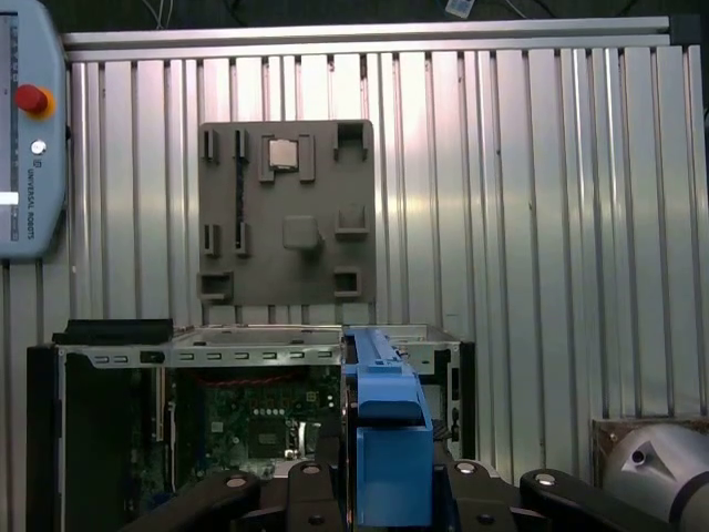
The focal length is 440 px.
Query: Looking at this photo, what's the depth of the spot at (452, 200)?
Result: roughly 533 mm
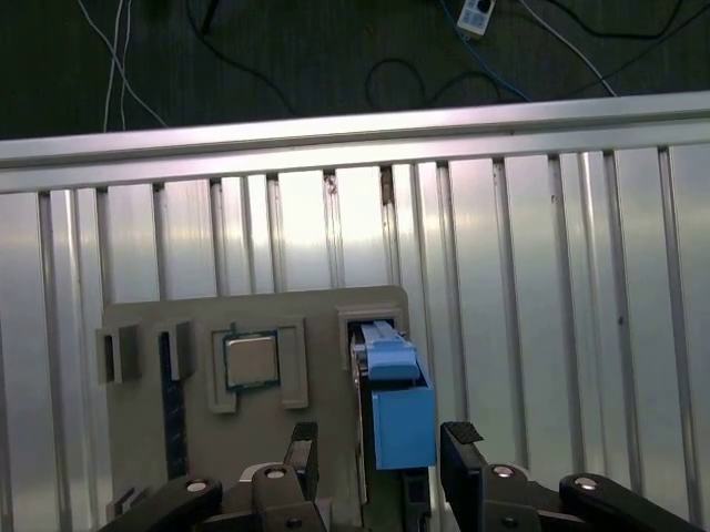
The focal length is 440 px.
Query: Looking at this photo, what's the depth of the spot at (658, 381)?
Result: roughly 309 mm
